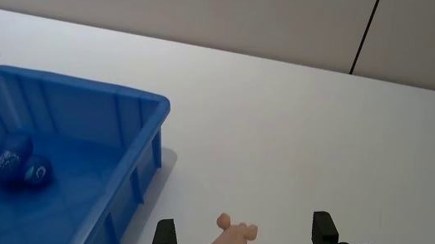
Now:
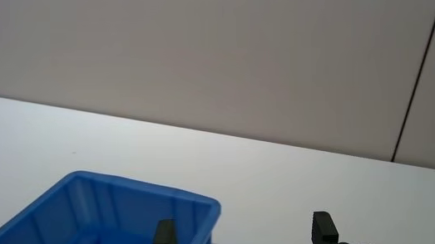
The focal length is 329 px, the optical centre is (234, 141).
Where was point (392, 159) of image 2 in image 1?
[351, 71]
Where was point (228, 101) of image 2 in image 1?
[180, 1]
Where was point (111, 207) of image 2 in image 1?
[45, 109]
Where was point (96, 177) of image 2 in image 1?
[23, 72]
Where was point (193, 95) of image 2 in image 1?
out of view
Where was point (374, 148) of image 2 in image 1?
[333, 59]
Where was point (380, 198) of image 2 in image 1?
[336, 106]
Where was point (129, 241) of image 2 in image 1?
[69, 146]
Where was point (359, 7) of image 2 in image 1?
out of view
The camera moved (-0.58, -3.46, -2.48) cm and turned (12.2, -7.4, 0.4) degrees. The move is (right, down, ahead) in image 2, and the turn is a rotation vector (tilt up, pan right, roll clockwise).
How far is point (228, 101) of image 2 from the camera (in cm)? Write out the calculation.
Same point in image 1: (180, 1)
Lens distortion: small
Corrected for the turn = (180, 1) rotated by (-12.2, 7.4, -0.4) degrees = (224, 79)
Disparity in y = 79 − 101 = -22 px
Pixels from centre = 79 − 141 = -62 px
Depth = (focal length × move down − pixels from centre × move ahead) / disparity = (329 × (-3.46) − (-62) × (-2.48)) / (-22) = (-1138.34 − 153.76) / (-22) = -1292.1 / (-22) = 58.7 cm
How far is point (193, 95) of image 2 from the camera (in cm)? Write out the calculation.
Same point in image 1: out of view, so can't triangulate
Depth by eye ≈ 59.3 cm
